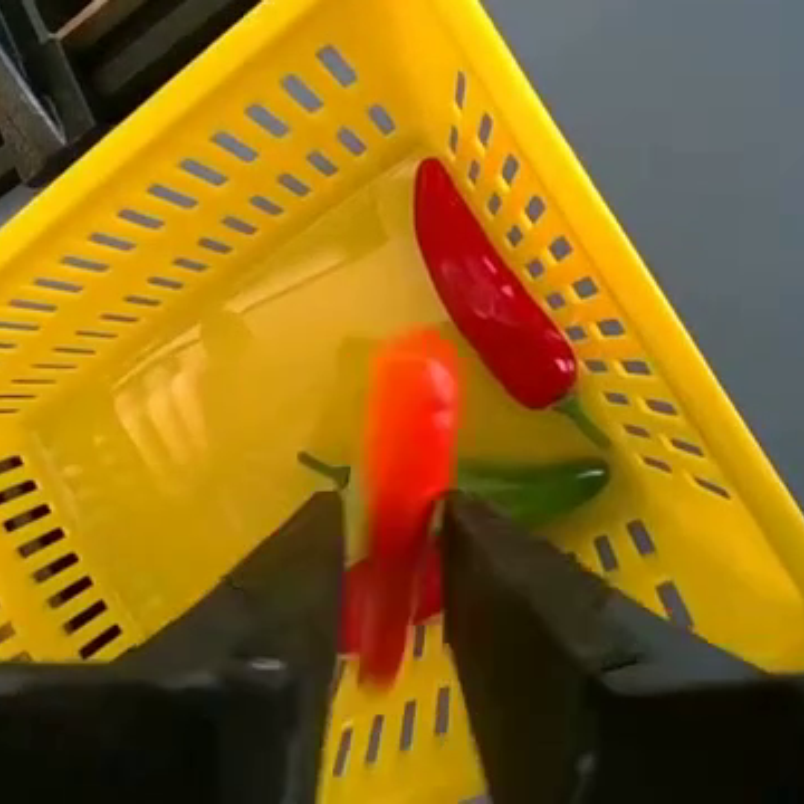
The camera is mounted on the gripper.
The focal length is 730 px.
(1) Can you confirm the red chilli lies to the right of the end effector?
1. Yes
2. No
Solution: 1
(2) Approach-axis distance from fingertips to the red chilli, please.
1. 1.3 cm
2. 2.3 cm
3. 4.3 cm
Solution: 3
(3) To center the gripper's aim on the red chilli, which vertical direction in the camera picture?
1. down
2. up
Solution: 2
